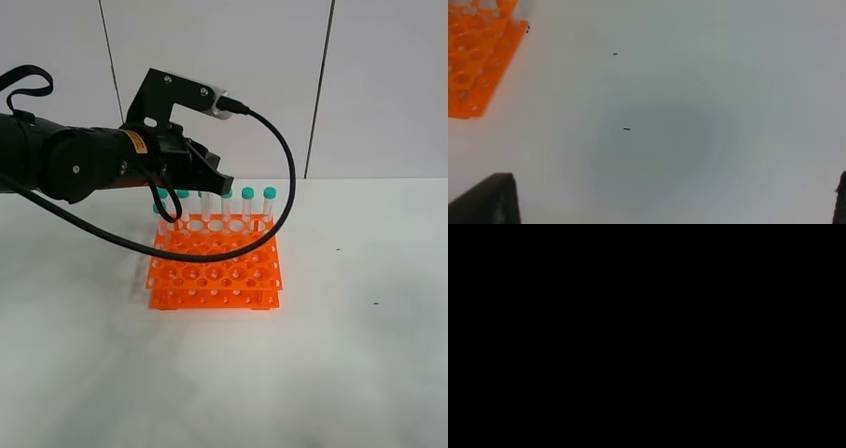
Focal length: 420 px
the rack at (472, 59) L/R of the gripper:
Left
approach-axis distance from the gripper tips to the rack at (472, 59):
13.5 inches
